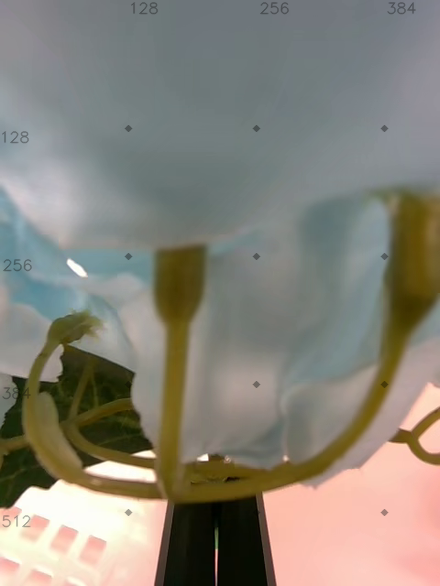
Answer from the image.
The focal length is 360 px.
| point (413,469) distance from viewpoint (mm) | 290 |
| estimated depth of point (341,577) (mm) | 306 |
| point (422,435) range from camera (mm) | 286 |
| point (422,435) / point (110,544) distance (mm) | 268 |
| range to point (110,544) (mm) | 290 |
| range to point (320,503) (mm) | 300 |
